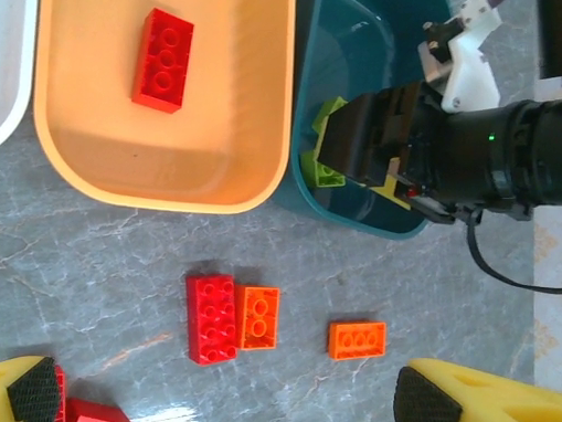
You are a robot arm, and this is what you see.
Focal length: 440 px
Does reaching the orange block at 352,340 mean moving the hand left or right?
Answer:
Right
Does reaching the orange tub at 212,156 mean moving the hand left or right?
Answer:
Left
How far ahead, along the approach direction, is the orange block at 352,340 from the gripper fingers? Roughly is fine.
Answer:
24 centimetres
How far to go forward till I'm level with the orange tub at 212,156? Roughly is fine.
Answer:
26 centimetres
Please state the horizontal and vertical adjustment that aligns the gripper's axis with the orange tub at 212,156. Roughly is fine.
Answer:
Left: 1 centimetre / down: 3 centimetres
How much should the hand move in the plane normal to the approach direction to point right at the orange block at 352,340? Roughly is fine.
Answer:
Right: 12 centimetres / down: 20 centimetres
